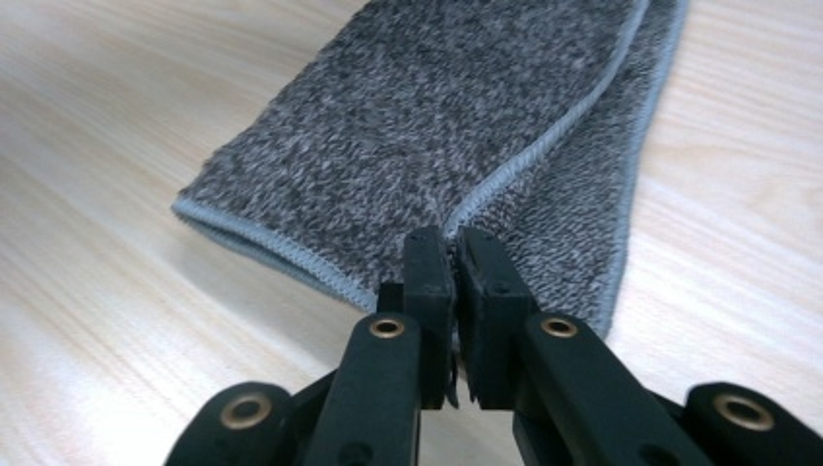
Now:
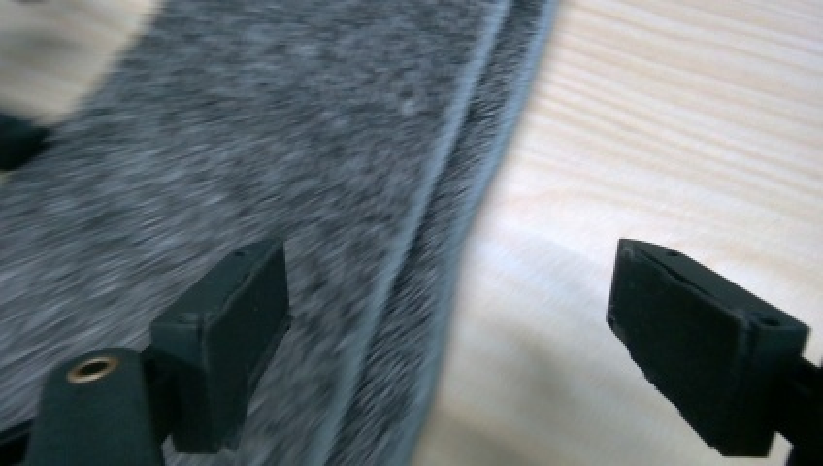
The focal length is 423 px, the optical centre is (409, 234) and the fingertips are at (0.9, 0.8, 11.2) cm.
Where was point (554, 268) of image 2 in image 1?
[706, 199]
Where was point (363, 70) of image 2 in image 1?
[542, 40]
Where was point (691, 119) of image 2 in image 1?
[818, 99]
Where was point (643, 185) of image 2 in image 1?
[778, 145]
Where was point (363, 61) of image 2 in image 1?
[541, 33]
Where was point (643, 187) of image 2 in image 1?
[779, 146]
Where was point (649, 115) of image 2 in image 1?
[779, 95]
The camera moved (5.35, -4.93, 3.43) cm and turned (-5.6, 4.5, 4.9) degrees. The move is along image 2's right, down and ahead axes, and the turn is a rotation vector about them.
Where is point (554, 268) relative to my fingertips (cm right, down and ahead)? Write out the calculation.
In image 1: (706, 199)
Lens distortion: small
With the camera's turn undone = (706, 199) rotated by (5.6, -4.5, -4.9) degrees = (657, 137)
Shift in y = 137 − 268 = -131 px
Pixels from centre = 137 − 234 = -97 px
Depth = (focal length × move down − pixels from centre × move ahead) / shift = (423 × (-4.93) − (-97) × 3.43) / (-131) = (-2085.39 − (-332.71)) / (-131) = -1752.68 / (-131) = 13.4 cm
Right of the camera = (x − centre x) × depth / focal length = (554 − 409) × 13.4 / 423 = 4.6 cm
Down from the camera = (y − centre y) × depth / focal length = (268 − 234) × 13.4 / 423 = 1.1 cm
From the fingertips = (right, down, depth) − fingertips = (4.6, 1.1, 13.4) − (0.9, 0.8, 11.2) = (3.7, 0.3, 2.2) cm
Between the fingers? no
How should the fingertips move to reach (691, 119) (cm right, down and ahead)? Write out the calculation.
In image 1: (818, 99)
Lens distortion: small
With the camera's turn undone = (818, 99) rotated by (5.6, -4.5, -4.9) degrees = (758, 30)
Shift in y = 30 − 119 = -89 px
Pixels from centre = 30 − 234 = -204 px
Depth = (focal length × move down − pixels from centre × move ahead) / shift = (423 × (-4.93) − (-204) × 3.43) / (-89) = (-2085.39 − (-699.72)) / (-89) = -1385.67 / (-89) = 15.6 cm
Right of the camera = (x − centre x) × depth / focal length = (691 − 409) × 15.6 / 423 = 10.4 cm
Down from the camera = (y − centre y) × depth / focal length = (119 − 234) × 15.6 / 423 = -4.2 cm
From the fingertips = (right, down, depth) − fingertips = (10.4, -4.2, 15.6) − (0.9, 0.8, 11.2) = (9.5, -5.0, 4.4) cm
Between the fingers? no
